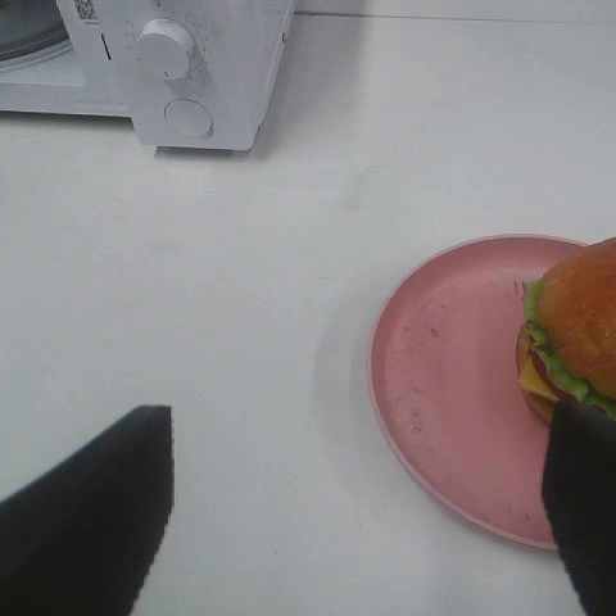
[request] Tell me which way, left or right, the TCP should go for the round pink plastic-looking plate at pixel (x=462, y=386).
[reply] right
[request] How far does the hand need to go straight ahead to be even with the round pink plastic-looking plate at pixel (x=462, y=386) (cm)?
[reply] 24.0 centimetres
